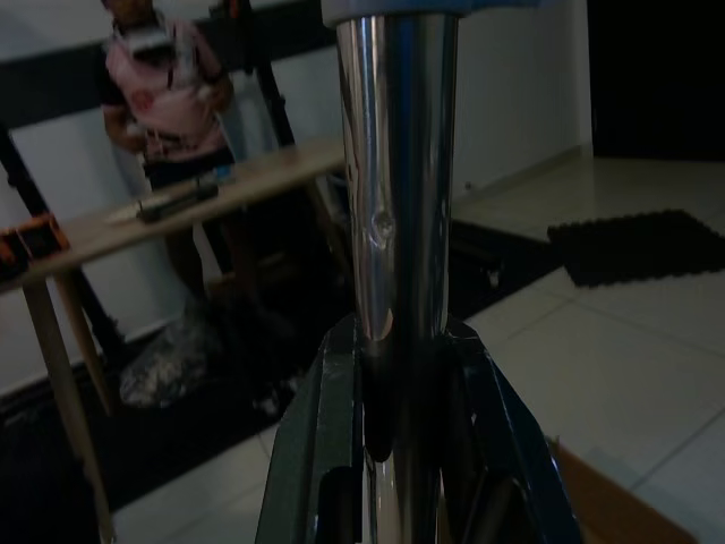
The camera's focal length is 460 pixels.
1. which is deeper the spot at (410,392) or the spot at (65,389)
The spot at (65,389) is further away.
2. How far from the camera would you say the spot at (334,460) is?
The depth is 0.063 m.
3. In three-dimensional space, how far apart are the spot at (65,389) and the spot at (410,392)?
I get 1.153 m.
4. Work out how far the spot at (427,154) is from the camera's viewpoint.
I'd estimate 0.069 m.
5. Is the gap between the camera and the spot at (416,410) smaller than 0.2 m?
yep
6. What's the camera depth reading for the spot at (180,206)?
Approximately 1.006 m.
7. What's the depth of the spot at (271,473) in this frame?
Approximately 0.068 m.
